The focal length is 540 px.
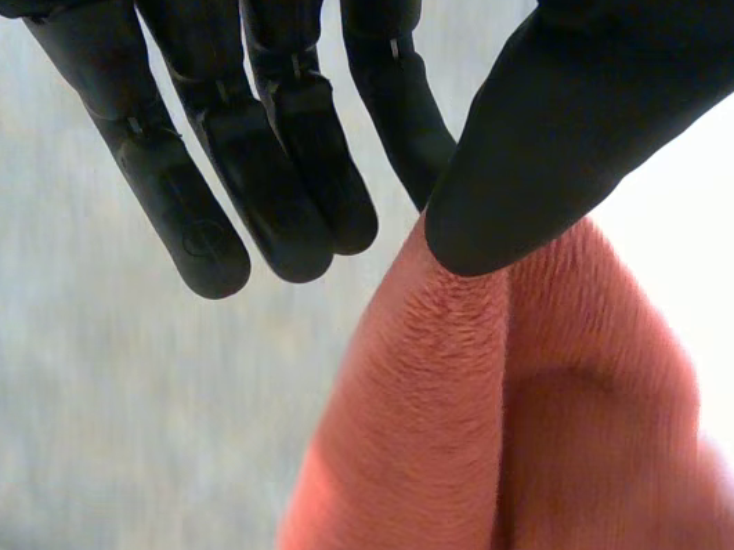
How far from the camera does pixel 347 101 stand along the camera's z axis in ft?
1.65

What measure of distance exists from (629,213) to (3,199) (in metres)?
0.49

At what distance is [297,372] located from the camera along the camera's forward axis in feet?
1.52

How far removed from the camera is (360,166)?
0.50 meters

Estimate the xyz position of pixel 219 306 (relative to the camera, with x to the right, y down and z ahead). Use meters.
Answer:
(-0.124, 0.026, 0.453)

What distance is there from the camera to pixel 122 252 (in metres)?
0.44

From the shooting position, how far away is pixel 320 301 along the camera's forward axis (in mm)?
475

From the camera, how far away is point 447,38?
535 mm

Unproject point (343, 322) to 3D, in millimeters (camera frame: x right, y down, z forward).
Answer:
(-21, 42, 478)

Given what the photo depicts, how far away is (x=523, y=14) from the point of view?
561 millimetres

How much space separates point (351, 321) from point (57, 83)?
1.027 ft

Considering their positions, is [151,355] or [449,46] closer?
[151,355]

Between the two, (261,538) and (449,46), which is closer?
(261,538)

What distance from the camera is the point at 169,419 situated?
43.4 cm

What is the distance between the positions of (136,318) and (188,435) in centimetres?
10.5

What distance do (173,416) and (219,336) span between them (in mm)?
74

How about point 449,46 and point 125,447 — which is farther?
point 449,46

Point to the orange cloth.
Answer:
(470, 463)
